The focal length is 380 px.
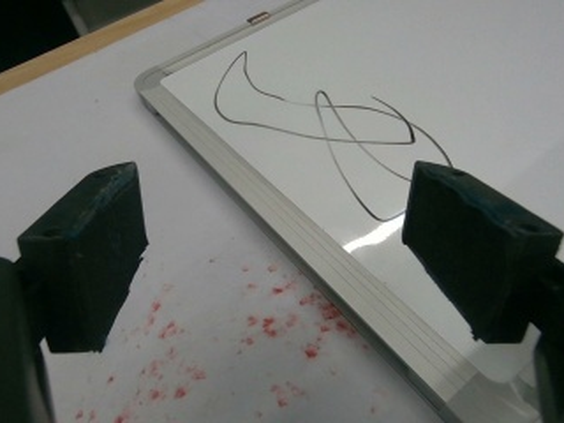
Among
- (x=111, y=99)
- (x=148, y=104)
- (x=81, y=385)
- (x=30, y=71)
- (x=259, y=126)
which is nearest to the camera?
(x=81, y=385)

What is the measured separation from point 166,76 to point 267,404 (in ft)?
0.765

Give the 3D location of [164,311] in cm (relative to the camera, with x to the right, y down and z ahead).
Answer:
(-5.2, 4.4, 16.5)

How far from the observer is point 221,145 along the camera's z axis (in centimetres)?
22.0

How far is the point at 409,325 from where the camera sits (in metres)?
0.143

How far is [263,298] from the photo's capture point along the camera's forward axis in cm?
16.5

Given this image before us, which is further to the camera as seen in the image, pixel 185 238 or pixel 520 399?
pixel 185 238

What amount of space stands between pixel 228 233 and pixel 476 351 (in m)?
0.114

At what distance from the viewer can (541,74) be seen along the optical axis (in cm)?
23.0

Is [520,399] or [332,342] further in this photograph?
[332,342]

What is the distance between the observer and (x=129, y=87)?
29.0 cm

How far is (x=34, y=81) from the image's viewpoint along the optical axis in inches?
12.36

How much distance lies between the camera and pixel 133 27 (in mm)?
368

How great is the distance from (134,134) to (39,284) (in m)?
0.199

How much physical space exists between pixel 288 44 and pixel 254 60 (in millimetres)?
30

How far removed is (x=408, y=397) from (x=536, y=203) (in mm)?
101

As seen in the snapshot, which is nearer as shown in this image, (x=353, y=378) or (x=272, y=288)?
(x=353, y=378)

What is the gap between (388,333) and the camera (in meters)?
0.141

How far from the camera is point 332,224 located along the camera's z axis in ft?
0.580

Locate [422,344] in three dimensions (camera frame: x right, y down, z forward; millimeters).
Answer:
(49, 47, 138)

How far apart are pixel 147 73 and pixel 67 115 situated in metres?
0.068

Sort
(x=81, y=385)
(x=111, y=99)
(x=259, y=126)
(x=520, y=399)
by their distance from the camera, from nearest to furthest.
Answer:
1. (x=520, y=399)
2. (x=81, y=385)
3. (x=259, y=126)
4. (x=111, y=99)

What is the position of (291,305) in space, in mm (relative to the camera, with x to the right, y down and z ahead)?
(4, 40, 162)
